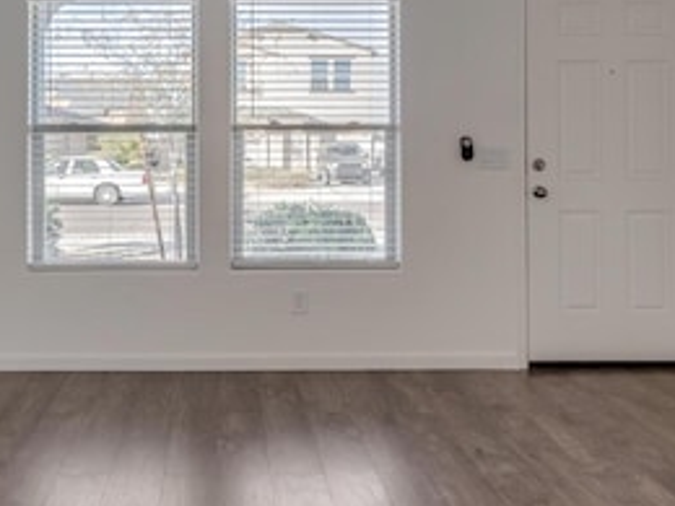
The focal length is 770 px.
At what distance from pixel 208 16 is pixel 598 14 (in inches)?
83.4

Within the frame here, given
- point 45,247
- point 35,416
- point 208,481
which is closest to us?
point 208,481

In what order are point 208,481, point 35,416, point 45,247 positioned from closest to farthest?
point 208,481 < point 35,416 < point 45,247

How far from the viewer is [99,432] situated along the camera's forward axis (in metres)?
3.25

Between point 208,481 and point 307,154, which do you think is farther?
point 307,154

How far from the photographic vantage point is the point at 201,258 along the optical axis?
4.13 metres

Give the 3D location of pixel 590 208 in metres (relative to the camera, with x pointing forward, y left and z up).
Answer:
(4.48, -1.33, 0.27)

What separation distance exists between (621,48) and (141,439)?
128 inches

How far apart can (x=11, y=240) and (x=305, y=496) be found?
2172mm

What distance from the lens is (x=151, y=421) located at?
11.2ft

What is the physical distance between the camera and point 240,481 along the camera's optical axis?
288cm

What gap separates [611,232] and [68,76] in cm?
308

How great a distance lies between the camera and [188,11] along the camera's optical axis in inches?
157

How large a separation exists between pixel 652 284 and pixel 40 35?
3611 mm

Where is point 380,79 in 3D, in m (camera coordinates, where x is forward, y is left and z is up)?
(4.22, -0.21, 0.97)

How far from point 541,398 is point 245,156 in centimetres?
189

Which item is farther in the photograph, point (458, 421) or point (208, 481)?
point (458, 421)

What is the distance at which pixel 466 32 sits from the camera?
13.9 feet

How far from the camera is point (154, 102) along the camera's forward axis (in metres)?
4.01

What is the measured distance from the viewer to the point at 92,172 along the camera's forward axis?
157 inches

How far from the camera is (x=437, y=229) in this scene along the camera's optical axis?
4.33m

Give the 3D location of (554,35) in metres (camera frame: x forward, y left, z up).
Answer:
(4.32, -1.15, 1.21)

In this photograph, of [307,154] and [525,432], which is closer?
[525,432]
